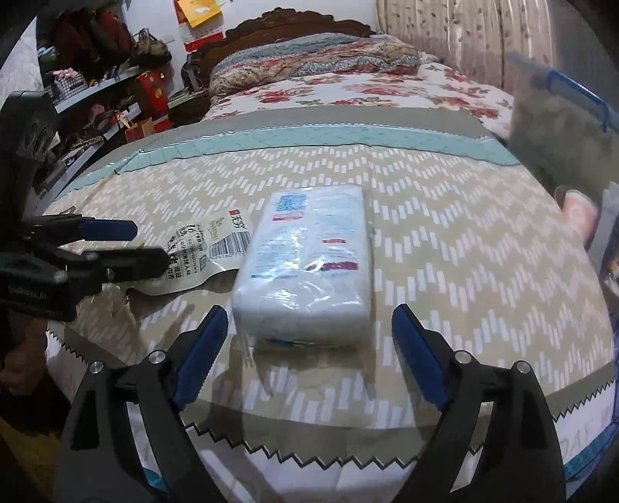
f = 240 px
Operator: Is the wrapper at (209, 247) nearer the camera than the white plastic-wrapped tissue pack at (310, 263), or is it the reverse?
(a) the wrapper
(b) the white plastic-wrapped tissue pack
Robot: b
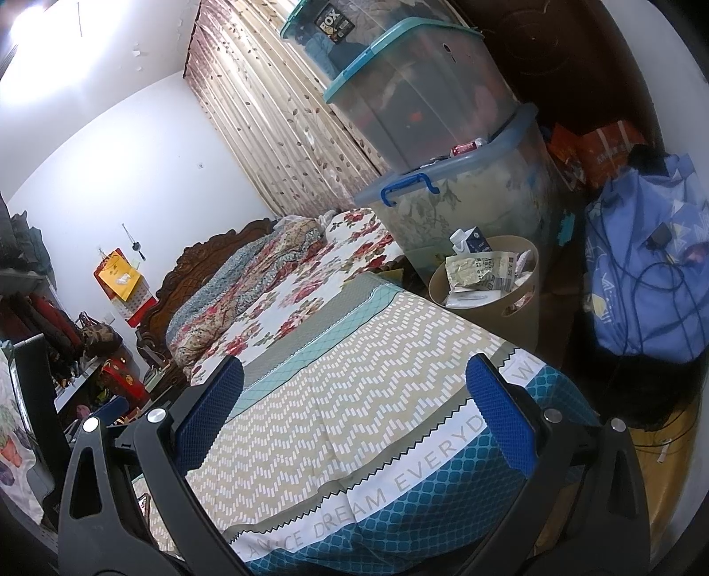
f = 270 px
Operator: Is the point at (155, 114) nearer the camera than the point at (394, 381), or is it the reverse?
(a) the point at (394, 381)
(b) the point at (155, 114)
Robot: a
